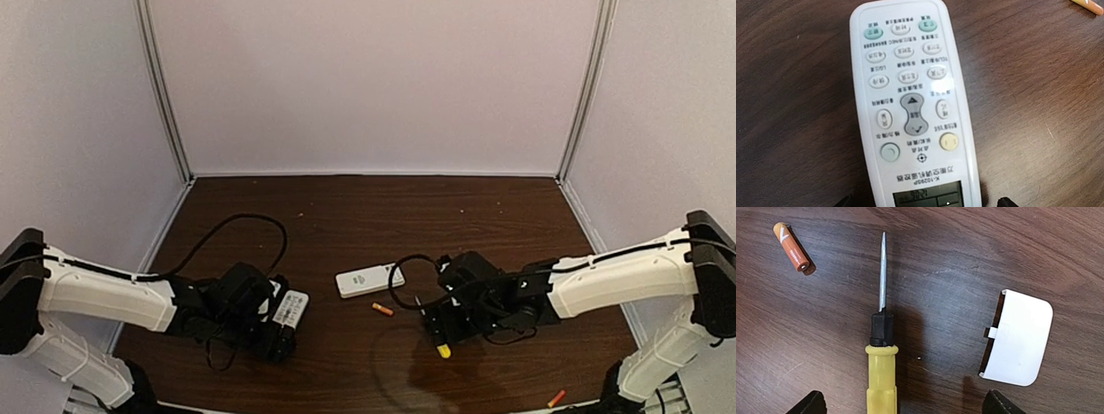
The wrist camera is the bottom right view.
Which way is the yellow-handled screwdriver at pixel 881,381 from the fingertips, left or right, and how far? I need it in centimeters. 1.2 cm to the left, more or less.
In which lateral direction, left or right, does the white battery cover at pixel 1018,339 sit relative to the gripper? Right, that's it.
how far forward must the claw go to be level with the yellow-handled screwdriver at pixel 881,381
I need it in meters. Close to 0.024 m.
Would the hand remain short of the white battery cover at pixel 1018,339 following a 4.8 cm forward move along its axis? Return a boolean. false
